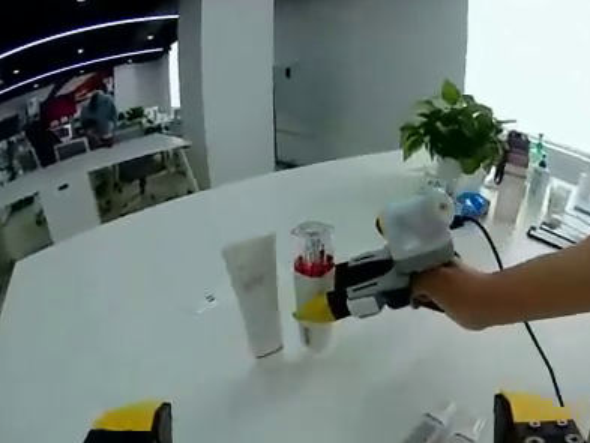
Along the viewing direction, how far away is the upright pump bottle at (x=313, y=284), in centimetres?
34.7
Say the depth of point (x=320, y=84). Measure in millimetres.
3106
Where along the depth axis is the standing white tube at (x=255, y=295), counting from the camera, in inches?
13.0
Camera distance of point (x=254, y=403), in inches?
13.0
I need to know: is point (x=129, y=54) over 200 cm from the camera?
Yes
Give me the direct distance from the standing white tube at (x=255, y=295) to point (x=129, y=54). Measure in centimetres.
648.2
